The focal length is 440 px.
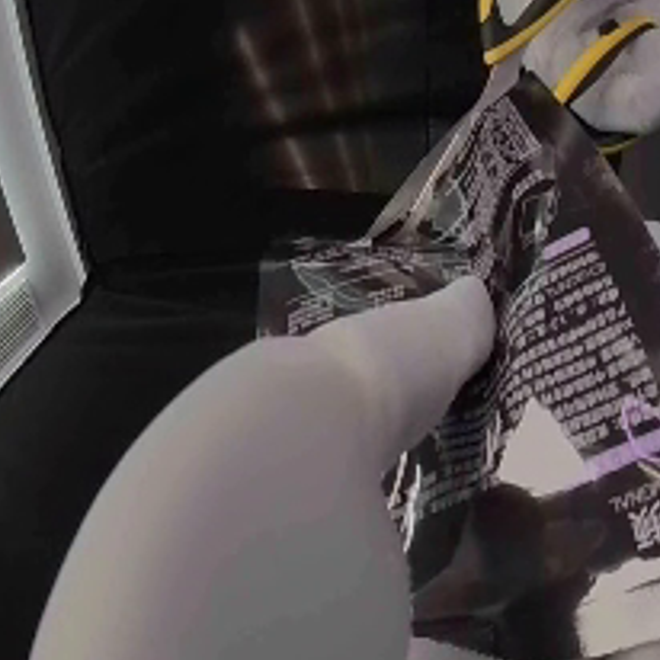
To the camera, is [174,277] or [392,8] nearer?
[392,8]

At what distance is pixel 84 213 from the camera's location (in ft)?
4.832

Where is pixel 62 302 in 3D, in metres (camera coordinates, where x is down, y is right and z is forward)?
(-0.112, -0.973, 1.427)

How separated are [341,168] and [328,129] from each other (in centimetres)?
9.3

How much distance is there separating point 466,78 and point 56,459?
4.210 ft

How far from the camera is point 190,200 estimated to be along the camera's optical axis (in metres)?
1.363

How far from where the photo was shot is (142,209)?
141.9 centimetres

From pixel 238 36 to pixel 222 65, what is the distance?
0.083m

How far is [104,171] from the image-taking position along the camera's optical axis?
54.35 inches

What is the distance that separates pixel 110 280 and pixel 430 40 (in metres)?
1.254

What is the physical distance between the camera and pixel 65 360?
4.142 feet

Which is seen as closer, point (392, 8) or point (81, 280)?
point (392, 8)

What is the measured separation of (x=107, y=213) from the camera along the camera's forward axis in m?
1.458

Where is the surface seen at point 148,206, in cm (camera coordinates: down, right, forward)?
(-35.1, -61.3, 140.9)

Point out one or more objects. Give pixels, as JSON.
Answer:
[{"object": "packet", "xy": [546, 411]}]

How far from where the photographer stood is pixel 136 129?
129.0 cm

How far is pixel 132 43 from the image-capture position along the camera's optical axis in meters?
1.155
